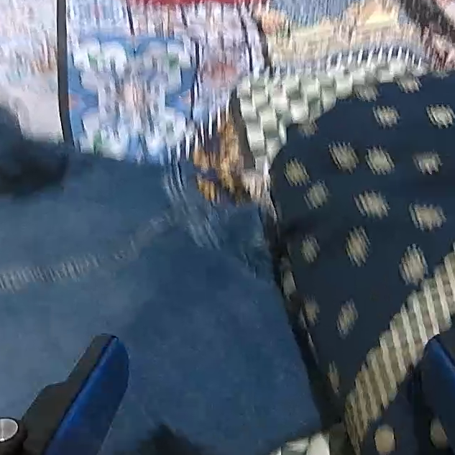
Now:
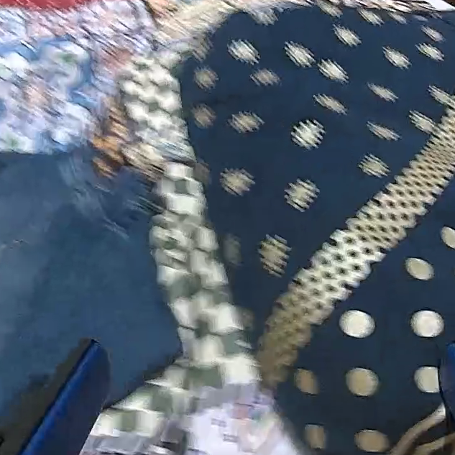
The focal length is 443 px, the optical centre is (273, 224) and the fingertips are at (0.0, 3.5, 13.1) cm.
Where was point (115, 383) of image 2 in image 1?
[244, 442]
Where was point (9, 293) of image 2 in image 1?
[99, 319]
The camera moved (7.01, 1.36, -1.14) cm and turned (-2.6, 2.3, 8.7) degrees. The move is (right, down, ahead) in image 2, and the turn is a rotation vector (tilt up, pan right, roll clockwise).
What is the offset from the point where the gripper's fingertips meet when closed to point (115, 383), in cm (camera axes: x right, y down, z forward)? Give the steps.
Match in image 1: (244, 442)
Lens distortion: too large to triangulate
Depth by eye ≈ 18.3 cm
Right of the camera ≈ -7.2 cm
Down from the camera ≈ 7.2 cm
Offset = (right, down, depth) - fingertips = (-7.2, 7.2, 18.3) - (0.0, 3.5, 13.1) = (-7.2, 3.7, 5.2) cm
Is that point where the fingertips would close? no
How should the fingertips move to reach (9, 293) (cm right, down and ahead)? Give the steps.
Match in image 1: (99, 319)
Lens distortion: too large to triangulate
Depth by eye ≈ 23.8 cm
Right of the camera ≈ -16.4 cm
Down from the camera ≈ 4.3 cm
Offset = (right, down, depth) - fingertips = (-16.4, 4.3, 23.8) - (0.0, 3.5, 13.1) = (-16.4, 0.8, 10.7) cm
Is that point where the fingertips would close? no
